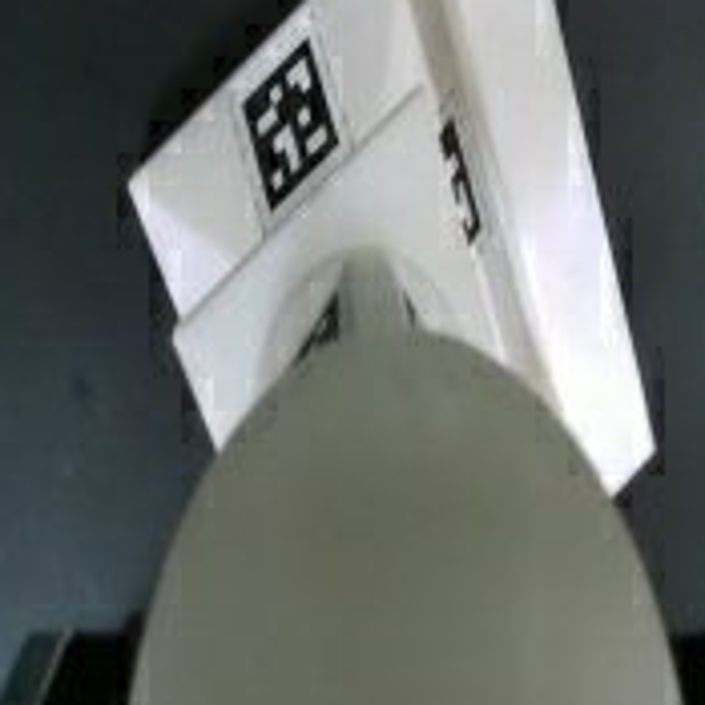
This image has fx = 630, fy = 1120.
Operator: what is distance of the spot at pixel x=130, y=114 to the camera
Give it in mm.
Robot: Approximately 175 millimetres.
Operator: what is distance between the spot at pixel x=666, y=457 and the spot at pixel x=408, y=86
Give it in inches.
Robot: About 4.6 inches apart.
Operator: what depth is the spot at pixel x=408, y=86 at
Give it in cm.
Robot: It's 16.1 centimetres away.
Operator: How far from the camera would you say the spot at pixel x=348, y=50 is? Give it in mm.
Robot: That's 160 millimetres.
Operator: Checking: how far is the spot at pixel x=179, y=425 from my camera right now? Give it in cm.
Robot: Around 19.2 centimetres.
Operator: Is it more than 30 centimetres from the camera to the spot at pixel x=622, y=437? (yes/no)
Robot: no
